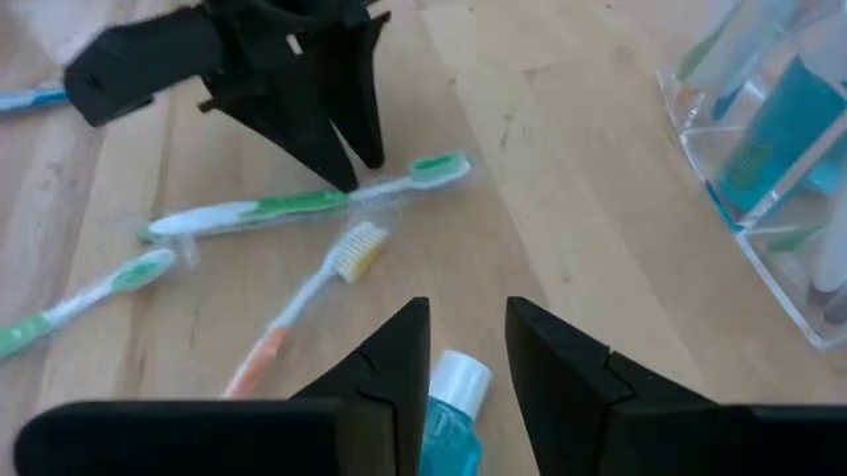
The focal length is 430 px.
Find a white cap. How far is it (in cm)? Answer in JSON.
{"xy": [459, 378], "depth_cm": 16.0}
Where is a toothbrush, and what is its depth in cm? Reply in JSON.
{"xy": [148, 266], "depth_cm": 21.0}
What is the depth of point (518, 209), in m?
0.223
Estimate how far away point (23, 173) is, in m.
0.271
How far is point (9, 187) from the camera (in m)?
0.265
